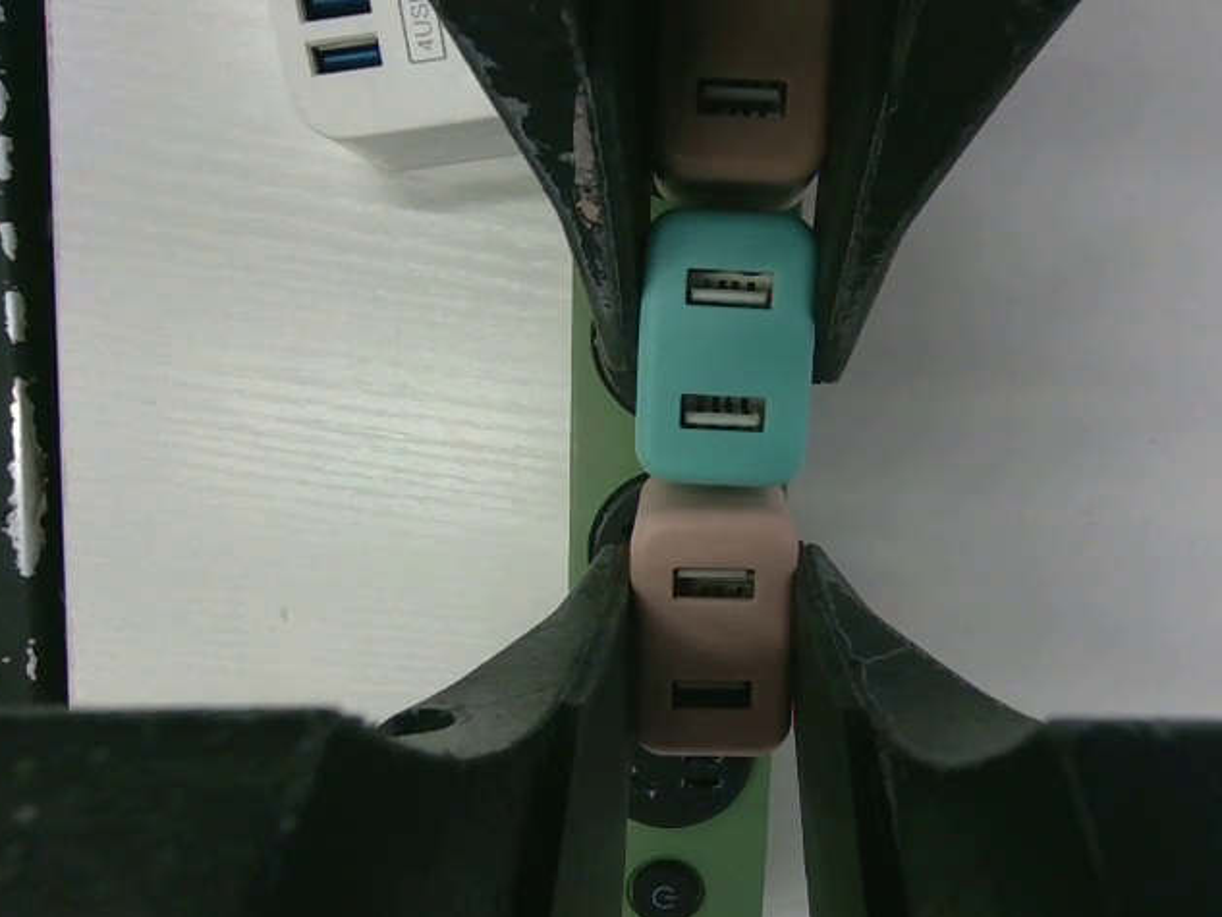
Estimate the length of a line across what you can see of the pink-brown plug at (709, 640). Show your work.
True span ≈ 4.1 cm
Opposite edges: (704, 753), (717, 489)
Span in the image = √((717 - 704)² + (753 - 489)²) = 264 px
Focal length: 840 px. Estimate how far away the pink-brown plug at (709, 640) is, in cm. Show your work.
Distance = focal length · true span / span in the image = 840 · 4.1 / 264 = 13.0 cm
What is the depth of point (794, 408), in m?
0.123
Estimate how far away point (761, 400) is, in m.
0.124
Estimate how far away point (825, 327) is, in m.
0.122
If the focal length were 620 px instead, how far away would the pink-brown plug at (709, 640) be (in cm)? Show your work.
Distance = focal length · true span / span in the image = 620 · 4.1 / 264 = 9.6 cm
